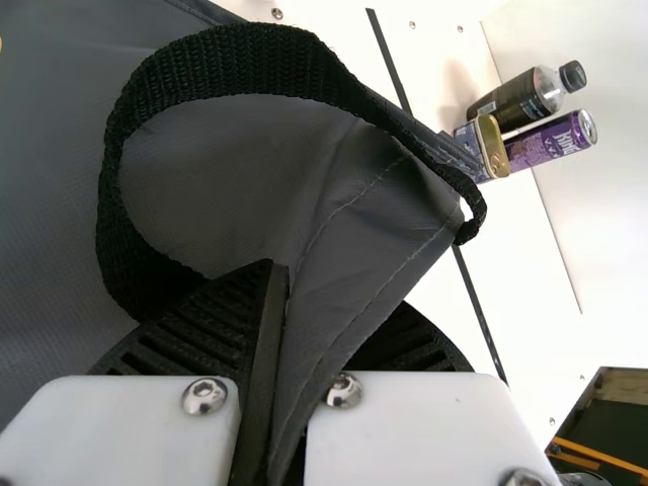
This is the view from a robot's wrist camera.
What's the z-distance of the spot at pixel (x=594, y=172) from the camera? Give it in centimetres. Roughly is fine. 69 centimetres
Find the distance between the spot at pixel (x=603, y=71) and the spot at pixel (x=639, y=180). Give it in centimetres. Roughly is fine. 19 centimetres
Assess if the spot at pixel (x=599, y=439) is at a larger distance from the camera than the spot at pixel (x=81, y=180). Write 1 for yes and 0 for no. 1
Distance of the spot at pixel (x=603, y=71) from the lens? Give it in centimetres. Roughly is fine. 64 centimetres
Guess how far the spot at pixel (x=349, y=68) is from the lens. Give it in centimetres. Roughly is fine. 52 centimetres
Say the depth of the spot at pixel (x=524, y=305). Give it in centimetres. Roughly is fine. 66 centimetres
